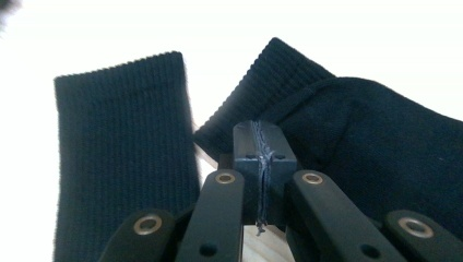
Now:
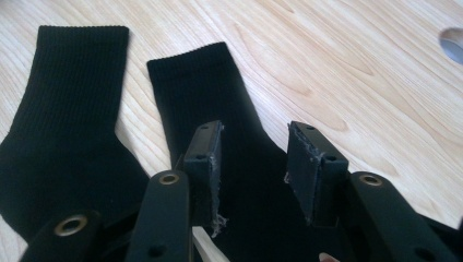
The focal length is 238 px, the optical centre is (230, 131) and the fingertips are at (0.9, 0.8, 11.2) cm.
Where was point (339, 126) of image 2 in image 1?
out of view
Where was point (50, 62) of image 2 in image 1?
[81, 132]
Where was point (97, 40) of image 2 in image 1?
[141, 85]
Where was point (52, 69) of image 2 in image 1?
[88, 144]
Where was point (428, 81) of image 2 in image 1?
out of view
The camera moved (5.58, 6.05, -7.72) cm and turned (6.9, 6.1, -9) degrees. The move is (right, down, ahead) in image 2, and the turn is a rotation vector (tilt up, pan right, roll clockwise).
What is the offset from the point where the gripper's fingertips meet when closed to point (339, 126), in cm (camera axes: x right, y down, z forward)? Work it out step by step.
Same point in image 1: out of view, so can't triangulate
Depth ≈ 19.5 cm
Right of the camera = (x - centre x) × depth / focal length = (339 - 230) × 19.5 / 238 = 8.9 cm
Down from the camera = (y - centre y) × depth / focal length = (126 - 131) × 19.5 / 238 = -0.4 cm
From the fingertips = (right, down, depth) - fingertips = (8.9, -0.4, 19.5) - (0.9, 0.8, 11.2) = (8.0, -1.2, 8.3) cm
Between the fingers? no
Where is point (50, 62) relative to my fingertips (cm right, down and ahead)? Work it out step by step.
Same point in image 1: (81, 132)
Lens distortion: small
With the camera's turn undone = (81, 132) rotated by (-6.9, -6.1, 9) degrees = (42, 135)
Shift in y = 135 - 62 = 73 px
Pixels from centre = 135 - 131 = 4 px
Depth = (focal length × move down - pixels from centre × move ahead) / shift = (238 × 6.05 - 4 × (-7.72)) / 73 = (1439.9 - (-30.88)) / 73 = 1470.78 / 73 = 20.1 cm
Right of the camera ≈ -15.4 cm
Down from the camera ≈ -5.9 cm
From the fingertips = (right, down, depth) - fingertips = (-15.4, -5.9, 20.1) - (0.9, 0.8, 11.2) = (-16.3, -6.7, 8.9) cm
Between the fingers? no
